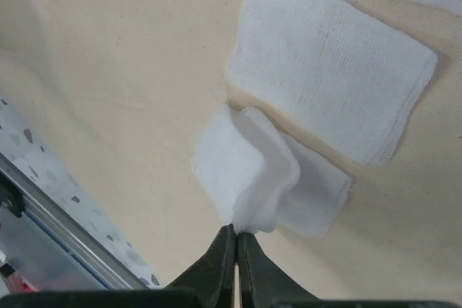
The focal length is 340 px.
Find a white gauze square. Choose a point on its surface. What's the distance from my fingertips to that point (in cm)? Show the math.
Where the fingertips would meet: at (237, 232), depth ≈ 14.9 cm
White gauze square: at (346, 74), depth ≈ 11.3 cm
Ahead = object depth − fingertip depth = 11.3 − 14.9 = -3.6 cm
Right of the fingertips ≈ 3.7 cm
Down from the fingertips ≈ -5.8 cm
Total distance = √(ahead² + right² + down²) = √((-3.6)² + 3.7² + (-5.8)²) = 7.8 cm
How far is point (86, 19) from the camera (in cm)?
16.8
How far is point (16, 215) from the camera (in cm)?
45.5
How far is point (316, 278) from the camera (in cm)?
19.0
